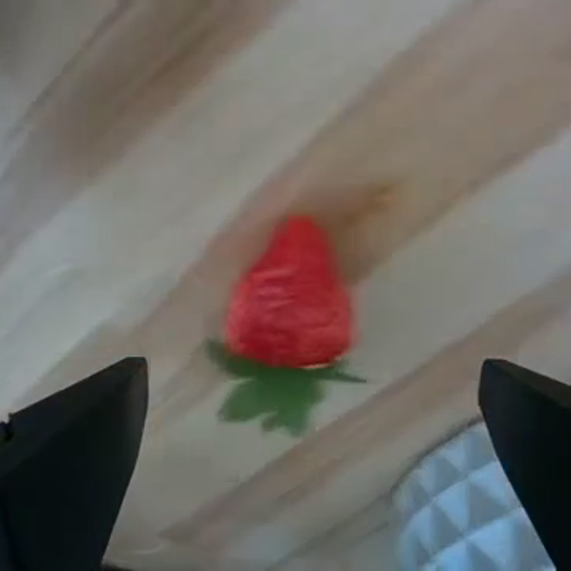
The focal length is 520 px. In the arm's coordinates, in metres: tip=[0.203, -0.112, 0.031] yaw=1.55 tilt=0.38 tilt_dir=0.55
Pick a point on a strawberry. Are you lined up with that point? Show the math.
Strawberry: pixel (292, 297)
Where the gripper would land: (307, 355)
Error right in the image ≈ -0.002 m
Error up in the image ≈ 0.012 m
Image right, in the arm's axes = (cos(yaw), sin(yaw)) = (cos(1.55), sin(1.55)) = (0.021, 1.000)
Image up, in the arm's axes = (-sin(yaw), cos(yaw)) = (-1.000, 0.021)
Move = error right · image right + error up · image up = -0.002 · (0.021, 1.000) + 0.012 · (-1.000, 0.021) = (-0.012, -0.002) m
New position = tip + move = (0.203, -0.112) + (-0.012, -0.002) = (0.191, -0.114) m
Distance to move = √((-0.012)² + (-0.002)²) = 0.012 m
Lined up (within 0.02 m)? 0.012 < 0.02, so yes
